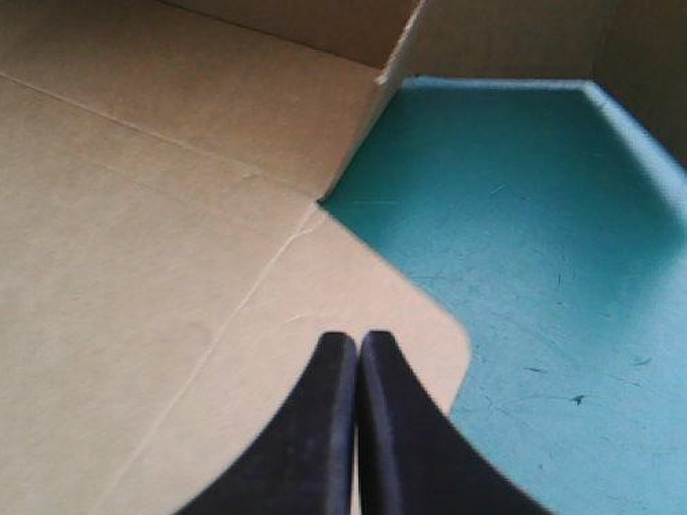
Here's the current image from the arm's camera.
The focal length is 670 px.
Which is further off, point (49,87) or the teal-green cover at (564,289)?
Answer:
Point (49,87)
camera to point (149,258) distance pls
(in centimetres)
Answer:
31.0 cm
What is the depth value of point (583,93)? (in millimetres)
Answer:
369 mm
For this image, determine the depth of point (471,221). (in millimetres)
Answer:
321 mm
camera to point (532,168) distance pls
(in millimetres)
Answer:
339 mm
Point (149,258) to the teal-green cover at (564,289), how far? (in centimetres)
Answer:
18.8 cm
